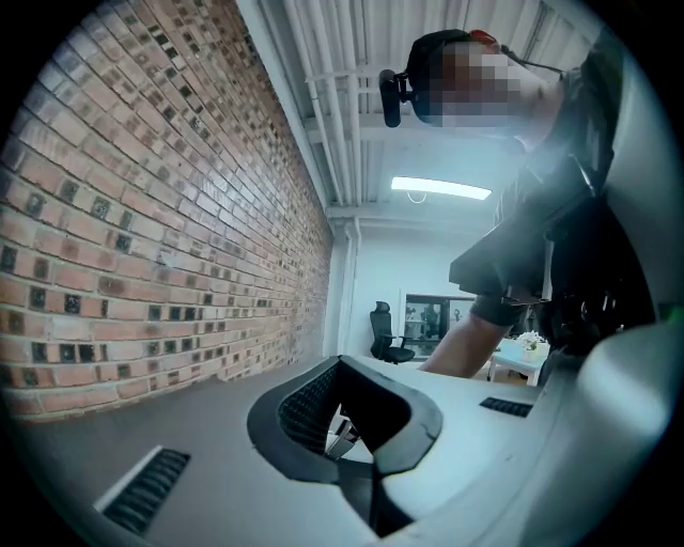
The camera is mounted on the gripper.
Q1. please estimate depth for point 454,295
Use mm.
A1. 2738 millimeters

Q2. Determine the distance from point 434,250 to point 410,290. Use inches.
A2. 37.0 inches

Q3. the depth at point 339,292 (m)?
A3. 2.959 meters

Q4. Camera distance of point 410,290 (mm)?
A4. 2862 millimeters

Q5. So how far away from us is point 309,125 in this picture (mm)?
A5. 1338 millimeters

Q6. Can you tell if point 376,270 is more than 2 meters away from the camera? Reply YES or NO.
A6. YES

